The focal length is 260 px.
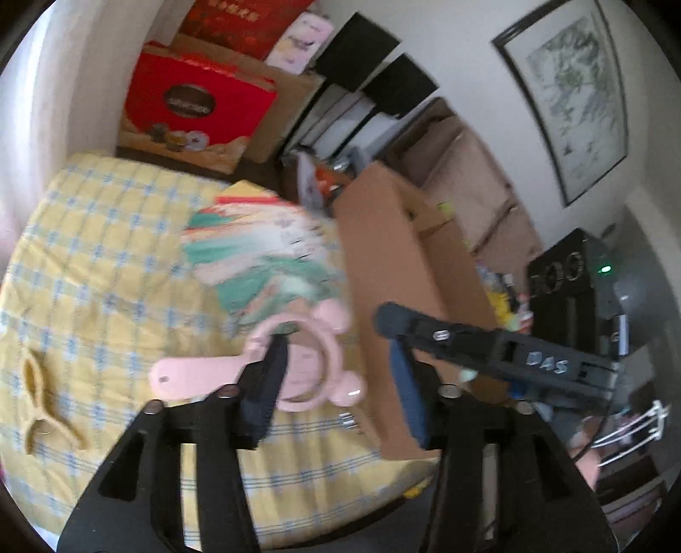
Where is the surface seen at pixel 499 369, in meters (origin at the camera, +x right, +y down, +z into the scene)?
(0.059, 0.035, 0.080)

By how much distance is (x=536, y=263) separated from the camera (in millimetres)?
163

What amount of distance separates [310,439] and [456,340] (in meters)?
0.182

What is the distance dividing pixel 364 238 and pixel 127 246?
28.3cm

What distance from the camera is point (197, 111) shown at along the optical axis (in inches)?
15.60

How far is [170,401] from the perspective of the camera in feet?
0.497

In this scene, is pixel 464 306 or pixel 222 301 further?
pixel 464 306

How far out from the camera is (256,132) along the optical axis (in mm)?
571

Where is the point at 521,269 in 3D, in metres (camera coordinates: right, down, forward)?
(1.305, -0.032, 1.562)

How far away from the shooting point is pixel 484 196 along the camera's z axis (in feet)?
3.385

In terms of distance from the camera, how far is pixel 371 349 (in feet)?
0.975

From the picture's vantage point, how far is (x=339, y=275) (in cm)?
35.4

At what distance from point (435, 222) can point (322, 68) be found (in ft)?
1.685

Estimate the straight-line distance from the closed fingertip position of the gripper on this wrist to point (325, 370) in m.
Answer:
0.094

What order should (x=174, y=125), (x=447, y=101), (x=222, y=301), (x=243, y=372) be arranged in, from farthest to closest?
1. (x=447, y=101)
2. (x=174, y=125)
3. (x=222, y=301)
4. (x=243, y=372)

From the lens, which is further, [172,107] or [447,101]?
[447,101]

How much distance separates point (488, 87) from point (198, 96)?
45.97 inches

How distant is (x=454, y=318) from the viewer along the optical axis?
453mm

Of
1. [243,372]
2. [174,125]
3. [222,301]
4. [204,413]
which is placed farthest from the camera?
[174,125]

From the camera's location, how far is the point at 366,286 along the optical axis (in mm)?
326

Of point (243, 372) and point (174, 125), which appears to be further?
point (174, 125)

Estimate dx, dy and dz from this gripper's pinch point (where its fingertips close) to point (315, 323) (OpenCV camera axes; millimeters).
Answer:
(-20, 7, 87)

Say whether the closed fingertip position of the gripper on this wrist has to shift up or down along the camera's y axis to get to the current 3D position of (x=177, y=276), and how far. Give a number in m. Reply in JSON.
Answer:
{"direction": "up", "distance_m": 0.033}

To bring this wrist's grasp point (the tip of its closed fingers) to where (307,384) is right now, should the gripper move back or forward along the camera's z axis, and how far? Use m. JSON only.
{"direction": "forward", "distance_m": 0.071}

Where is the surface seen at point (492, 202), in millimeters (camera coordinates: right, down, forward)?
(745, -350, 1089)

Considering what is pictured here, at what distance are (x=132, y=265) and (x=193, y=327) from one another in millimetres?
83

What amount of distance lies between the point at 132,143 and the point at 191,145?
14.8cm
